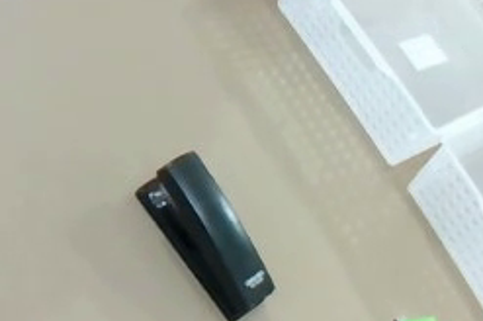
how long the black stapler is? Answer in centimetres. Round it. about 11 cm
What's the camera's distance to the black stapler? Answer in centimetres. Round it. about 47 cm
